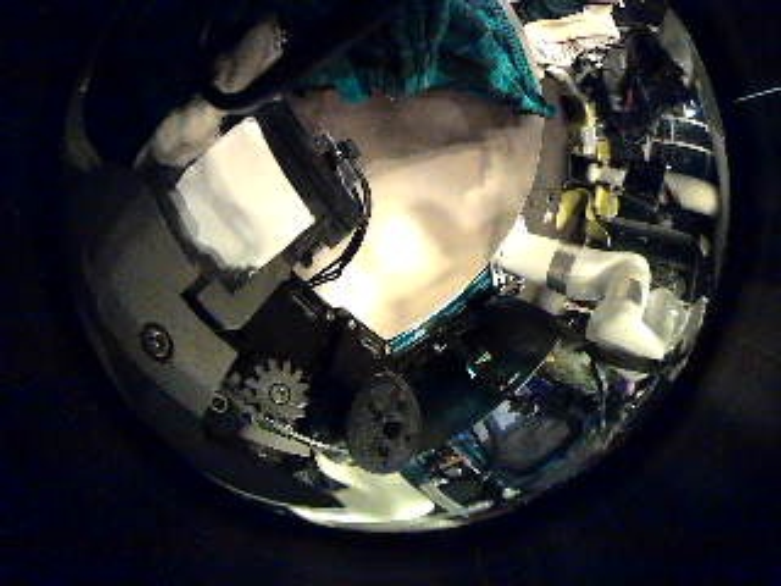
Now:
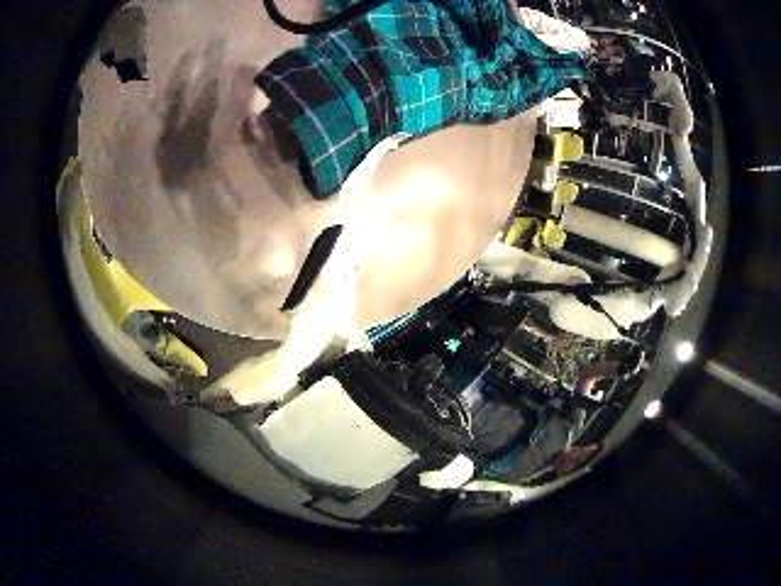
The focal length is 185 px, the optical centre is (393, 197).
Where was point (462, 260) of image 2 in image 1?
[455, 272]
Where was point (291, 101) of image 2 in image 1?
moved
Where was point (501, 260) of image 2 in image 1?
[529, 258]
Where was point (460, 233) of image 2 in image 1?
[435, 240]
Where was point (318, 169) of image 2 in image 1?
moved
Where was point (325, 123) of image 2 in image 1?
moved
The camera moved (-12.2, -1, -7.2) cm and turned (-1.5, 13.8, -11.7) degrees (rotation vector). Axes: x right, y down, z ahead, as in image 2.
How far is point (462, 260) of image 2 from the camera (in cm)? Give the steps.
Same point in image 1: (455, 272)
Lens distortion: small
Without the rotation = (455, 272) rotated by (1.5, -13.8, 11.7) degrees = (393, 270)
Shift in x = 393 − 462 = -69 px
Pixels from centre = 393 − 393 = 0 px
Depth = (focal length × move right − pixels from centre × move ahead) / shift = (185 × (-12.2) − 0 × (-7.2)) / (-69) = (-2257 − 0) / (-69) = -2257 / (-69) = 32.7 cm
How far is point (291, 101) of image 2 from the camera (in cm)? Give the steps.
Same point in image 1: it moved, so can't triangulate
Depth by eye ≈ 6.8 cm
